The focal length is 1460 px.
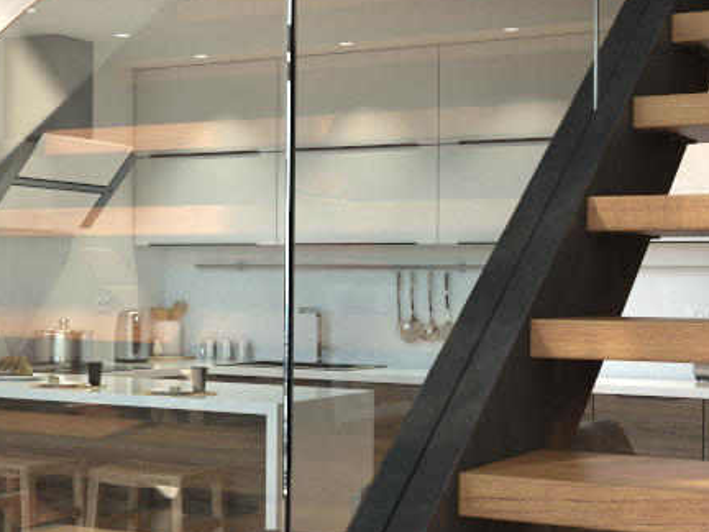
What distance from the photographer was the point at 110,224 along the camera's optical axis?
1148mm

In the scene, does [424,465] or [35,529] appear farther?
[424,465]

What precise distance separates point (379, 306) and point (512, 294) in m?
0.40

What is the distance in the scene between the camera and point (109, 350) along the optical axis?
1.15m

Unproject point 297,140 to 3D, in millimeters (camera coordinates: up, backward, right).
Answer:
(124, -1445, -56)

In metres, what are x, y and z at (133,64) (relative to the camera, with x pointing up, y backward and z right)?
(0.16, -1.18, -0.18)

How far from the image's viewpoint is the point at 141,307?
46.8 inches

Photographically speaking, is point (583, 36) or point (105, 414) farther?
point (583, 36)

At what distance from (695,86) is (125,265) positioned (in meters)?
1.86

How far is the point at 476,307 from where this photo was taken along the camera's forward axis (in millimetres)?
1899

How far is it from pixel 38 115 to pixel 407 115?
2.30ft

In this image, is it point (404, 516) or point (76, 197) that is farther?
point (404, 516)

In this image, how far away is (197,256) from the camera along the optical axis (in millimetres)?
1271

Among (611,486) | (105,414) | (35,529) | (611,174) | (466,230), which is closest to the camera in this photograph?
(35,529)

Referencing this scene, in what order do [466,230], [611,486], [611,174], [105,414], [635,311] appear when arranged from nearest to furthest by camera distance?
[105,414]
[611,486]
[466,230]
[611,174]
[635,311]

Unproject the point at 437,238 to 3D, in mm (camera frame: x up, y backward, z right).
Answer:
(33, -1777, 98)

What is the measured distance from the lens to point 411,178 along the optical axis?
1.70 m

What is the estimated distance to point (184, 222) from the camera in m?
1.25

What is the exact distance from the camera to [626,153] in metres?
2.38

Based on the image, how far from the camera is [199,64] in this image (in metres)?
1.27

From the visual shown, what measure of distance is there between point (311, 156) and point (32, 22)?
1.52ft

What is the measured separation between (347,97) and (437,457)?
453 mm

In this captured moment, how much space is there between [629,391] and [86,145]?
5407 millimetres
